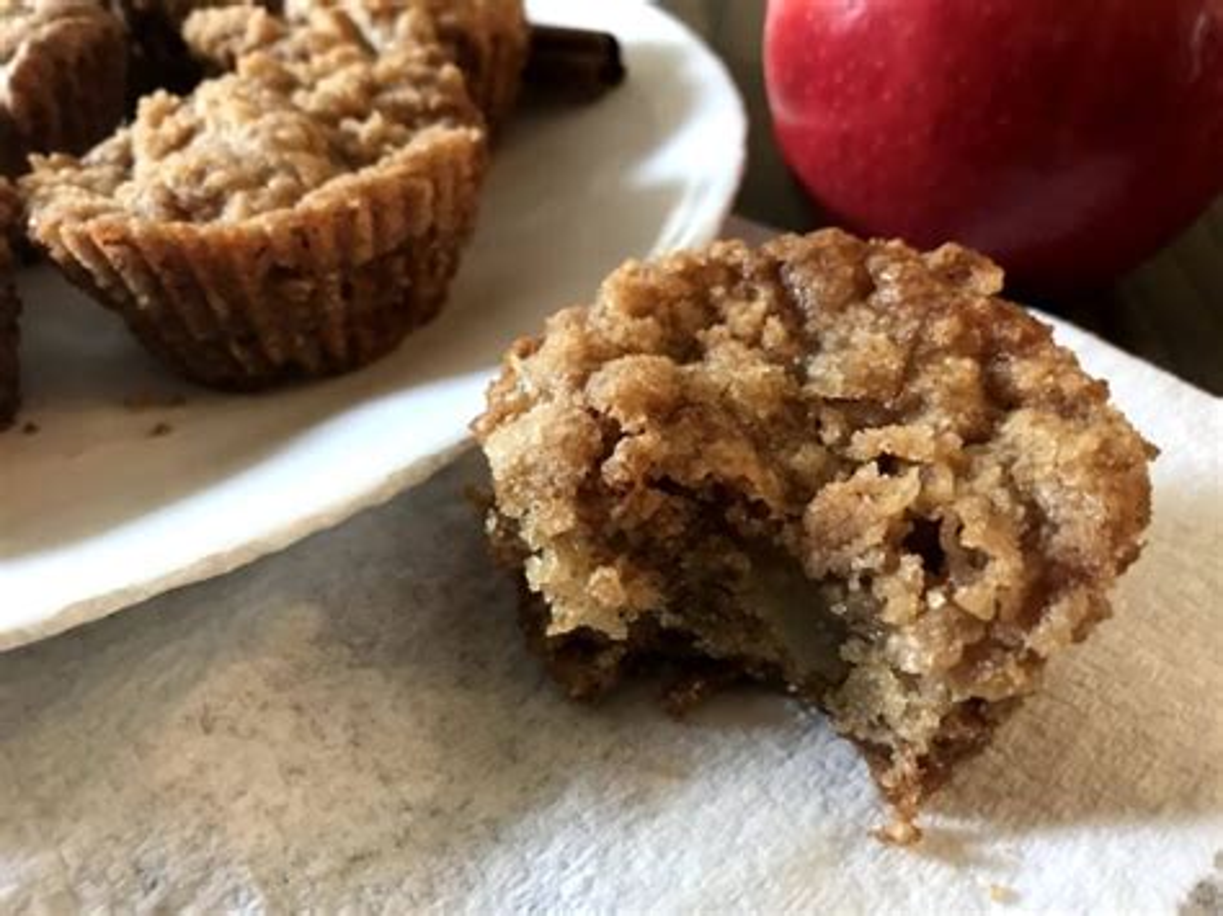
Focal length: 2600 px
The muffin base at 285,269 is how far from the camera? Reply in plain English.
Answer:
The muffin base at 285,269 appears at a camera distance of 38.2 cm.
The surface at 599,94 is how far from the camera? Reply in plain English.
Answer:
The surface at 599,94 appears at a camera distance of 45.0 cm.
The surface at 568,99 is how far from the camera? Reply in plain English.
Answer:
The surface at 568,99 appears at a camera distance of 45.3 cm.
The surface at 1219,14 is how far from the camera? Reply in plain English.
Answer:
The surface at 1219,14 appears at a camera distance of 40.7 cm.
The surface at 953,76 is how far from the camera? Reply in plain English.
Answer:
The surface at 953,76 appears at a camera distance of 40.9 cm.
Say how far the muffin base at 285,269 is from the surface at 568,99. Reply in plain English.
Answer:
Measured in 3D, the distance from the muffin base at 285,269 to the surface at 568,99 is 8.8 cm.
